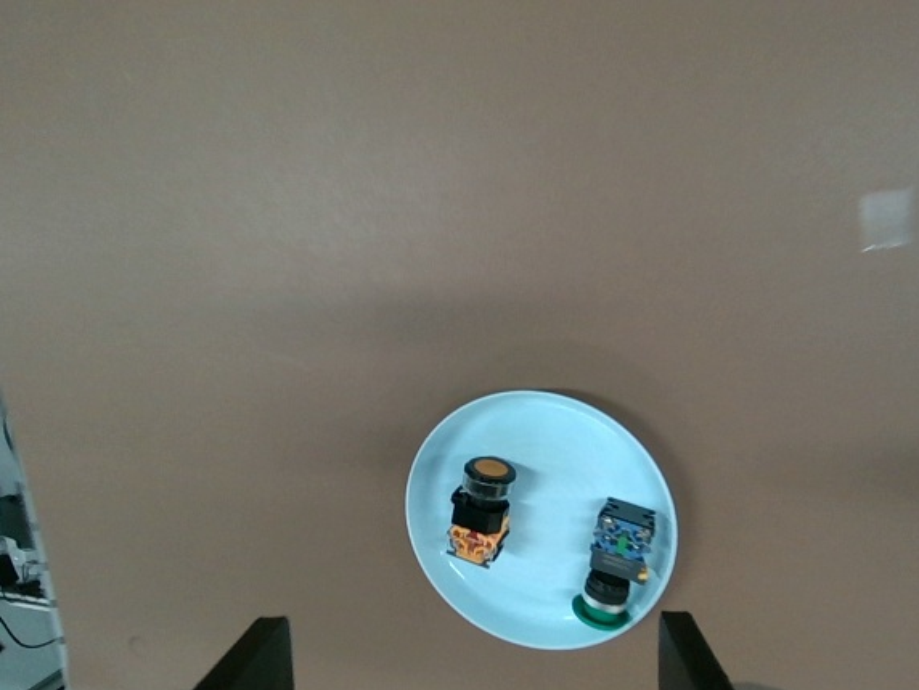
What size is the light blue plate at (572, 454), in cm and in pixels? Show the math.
Actual span ≈ 18.4 cm
Edges: (443, 421), (639, 618)
Apparent span = √((639 − 443)² + (618 − 421)²) = 278 px
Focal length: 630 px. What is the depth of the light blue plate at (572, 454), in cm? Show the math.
Depth = focal length × actual span / apparent span = 630 × 18.4 / 278 = 41.7 cm
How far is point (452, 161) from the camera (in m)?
0.391
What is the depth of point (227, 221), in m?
0.448
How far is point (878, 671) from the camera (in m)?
0.390
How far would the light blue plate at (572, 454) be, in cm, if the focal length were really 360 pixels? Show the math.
Depth = focal length × actual span / apparent span = 360 × 18.4 / 278 = 23.8 cm
